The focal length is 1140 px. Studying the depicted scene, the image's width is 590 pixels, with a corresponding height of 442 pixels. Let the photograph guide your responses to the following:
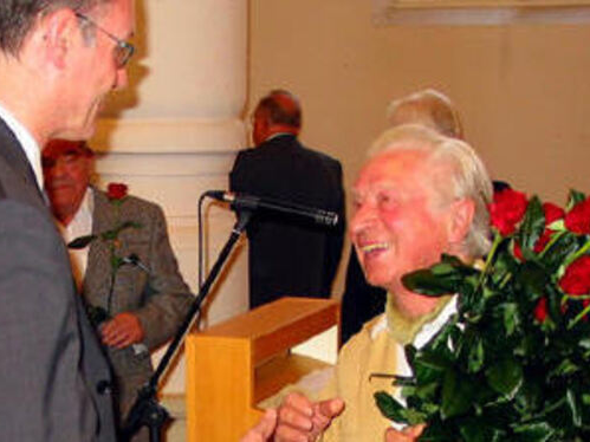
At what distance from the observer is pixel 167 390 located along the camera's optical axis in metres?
4.27

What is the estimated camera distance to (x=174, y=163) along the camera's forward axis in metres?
4.40

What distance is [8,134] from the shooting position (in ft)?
5.77

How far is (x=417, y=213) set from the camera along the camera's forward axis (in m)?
2.64

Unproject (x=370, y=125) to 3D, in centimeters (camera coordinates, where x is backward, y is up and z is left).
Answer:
(-839, 70, -56)

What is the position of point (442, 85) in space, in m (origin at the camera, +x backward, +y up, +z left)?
(-8.24, 0.97, -1.06)

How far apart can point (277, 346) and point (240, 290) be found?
1611 mm

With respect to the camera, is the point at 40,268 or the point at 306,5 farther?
the point at 306,5

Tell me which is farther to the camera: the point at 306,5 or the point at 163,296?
the point at 306,5

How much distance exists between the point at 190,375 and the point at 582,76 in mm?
5841

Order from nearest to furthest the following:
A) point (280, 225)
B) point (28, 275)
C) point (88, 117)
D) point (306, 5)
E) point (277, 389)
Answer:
point (28, 275) < point (88, 117) < point (277, 389) < point (280, 225) < point (306, 5)

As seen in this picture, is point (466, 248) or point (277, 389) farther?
point (277, 389)

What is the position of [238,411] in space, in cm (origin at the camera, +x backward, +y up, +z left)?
(-287, -48, 14)

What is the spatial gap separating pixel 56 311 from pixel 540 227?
0.88 meters

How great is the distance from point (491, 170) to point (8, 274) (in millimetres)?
6966

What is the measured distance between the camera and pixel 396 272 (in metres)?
2.62

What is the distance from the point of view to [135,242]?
3893mm

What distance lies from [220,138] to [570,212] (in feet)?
8.30

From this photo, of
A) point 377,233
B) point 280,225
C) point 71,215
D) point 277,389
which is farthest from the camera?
point 280,225

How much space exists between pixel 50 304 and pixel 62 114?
41 centimetres

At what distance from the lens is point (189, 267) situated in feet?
14.4

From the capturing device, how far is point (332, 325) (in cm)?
345

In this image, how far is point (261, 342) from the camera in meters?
2.87
